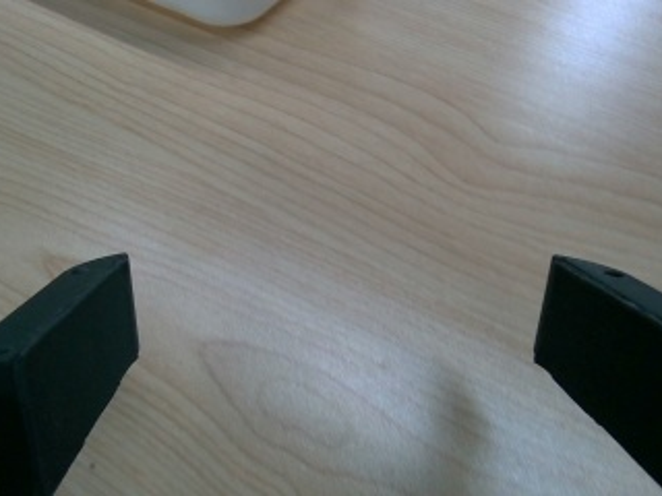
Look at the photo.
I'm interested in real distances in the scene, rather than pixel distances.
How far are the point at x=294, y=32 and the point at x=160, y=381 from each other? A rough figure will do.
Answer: approximately 16 centimeters
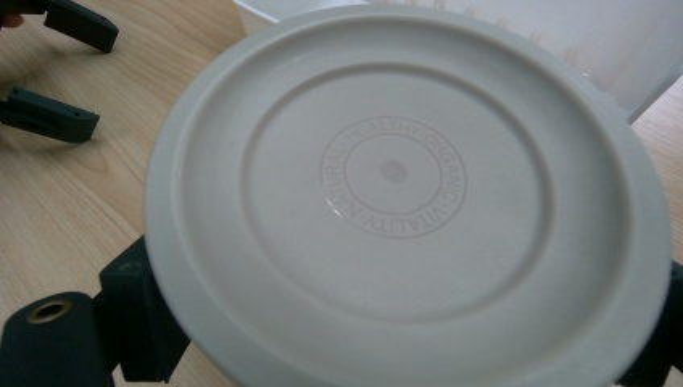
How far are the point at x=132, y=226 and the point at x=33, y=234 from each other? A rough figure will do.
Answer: approximately 5 centimeters
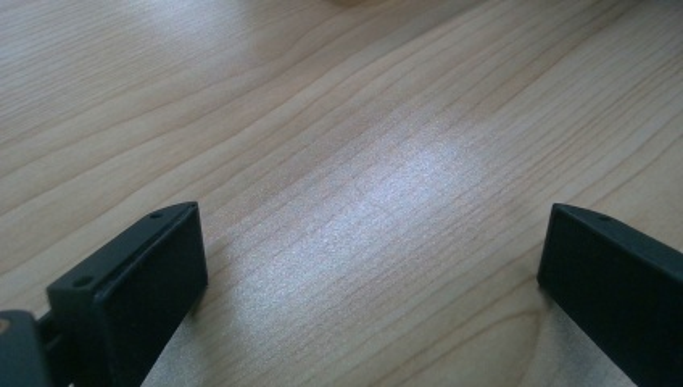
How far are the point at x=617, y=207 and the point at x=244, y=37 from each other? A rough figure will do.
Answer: approximately 14 centimeters
